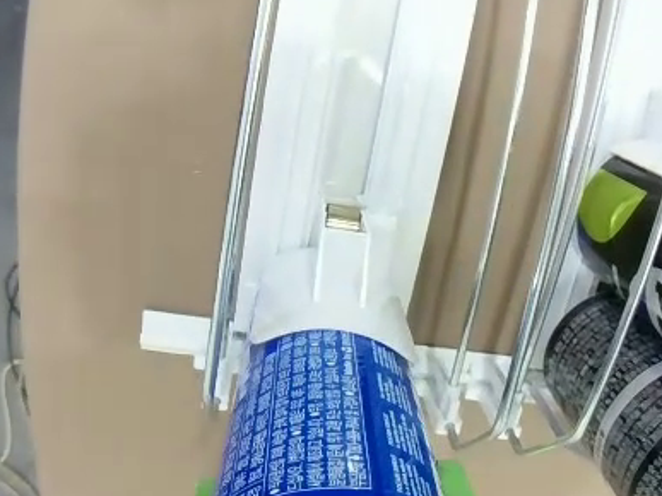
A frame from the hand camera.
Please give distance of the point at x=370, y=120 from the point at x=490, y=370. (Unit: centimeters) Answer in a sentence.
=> The vector from the point at x=370, y=120 to the point at x=490, y=370 has a length of 11 cm.
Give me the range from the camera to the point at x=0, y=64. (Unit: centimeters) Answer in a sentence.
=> The point at x=0, y=64 lies at roughly 105 cm from the camera.
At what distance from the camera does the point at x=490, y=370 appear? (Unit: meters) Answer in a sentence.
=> Relative to the camera, the point at x=490, y=370 sits at a depth of 0.25 m.
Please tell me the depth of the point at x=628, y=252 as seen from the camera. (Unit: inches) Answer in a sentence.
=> In camera coordinates, the point at x=628, y=252 has a depth of 7 in.
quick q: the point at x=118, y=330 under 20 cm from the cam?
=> No
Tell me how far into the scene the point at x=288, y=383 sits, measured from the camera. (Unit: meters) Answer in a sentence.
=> The depth of the point at x=288, y=383 is 0.14 m.
